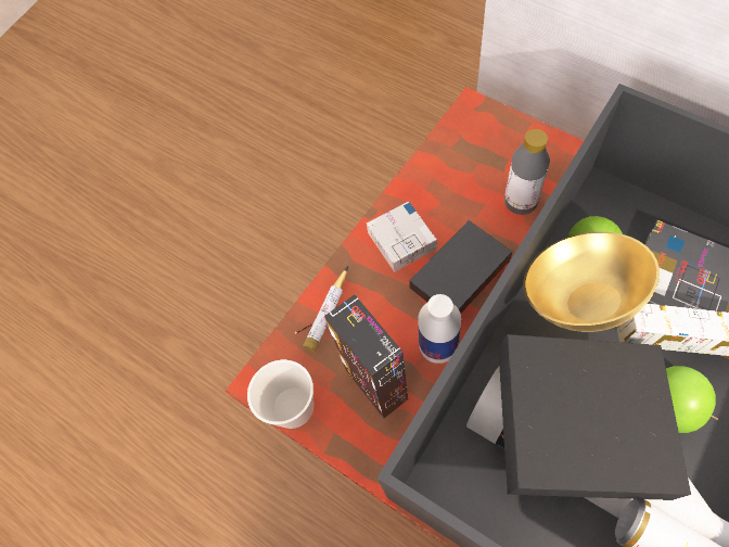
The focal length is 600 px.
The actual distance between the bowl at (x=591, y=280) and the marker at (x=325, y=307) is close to thirty-six centimetres.
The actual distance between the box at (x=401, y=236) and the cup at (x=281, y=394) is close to twenty-eight centimetres.
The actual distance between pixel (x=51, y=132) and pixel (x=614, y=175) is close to two hundred three centimetres.
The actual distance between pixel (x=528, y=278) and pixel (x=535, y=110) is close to forty-six centimetres.
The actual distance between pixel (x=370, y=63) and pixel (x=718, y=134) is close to one hundred seventy centimetres.
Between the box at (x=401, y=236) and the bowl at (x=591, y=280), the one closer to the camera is the bowl.
